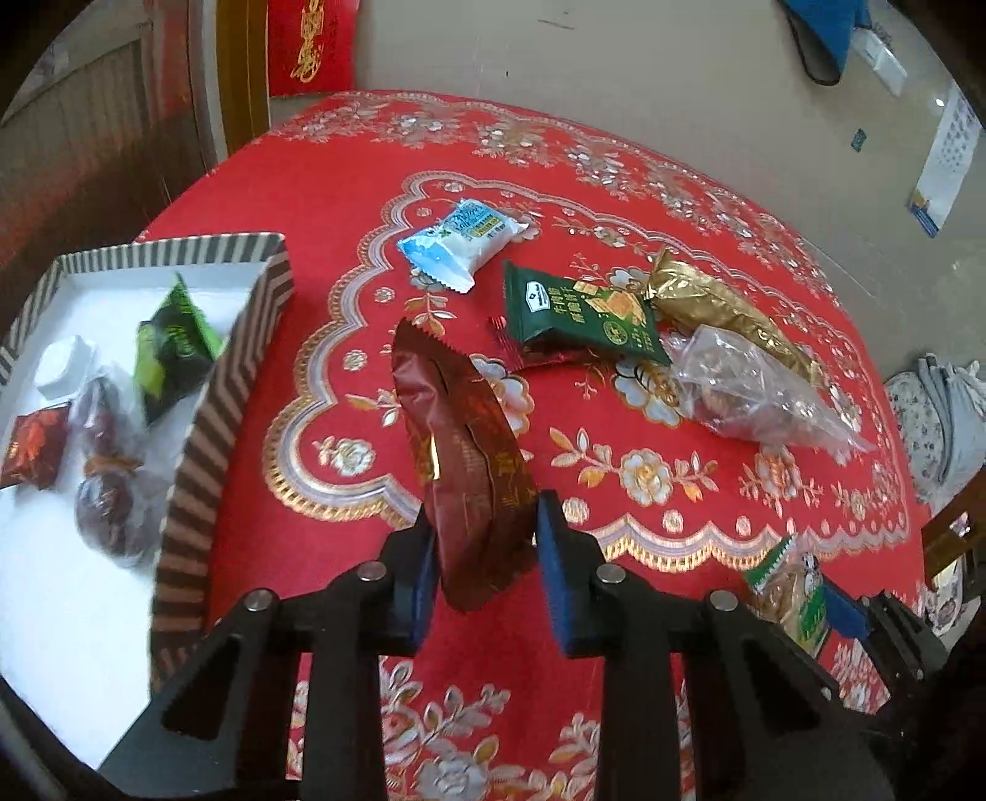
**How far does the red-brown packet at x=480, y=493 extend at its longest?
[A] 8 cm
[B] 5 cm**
A

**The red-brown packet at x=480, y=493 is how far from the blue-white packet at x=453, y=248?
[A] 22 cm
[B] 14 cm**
B

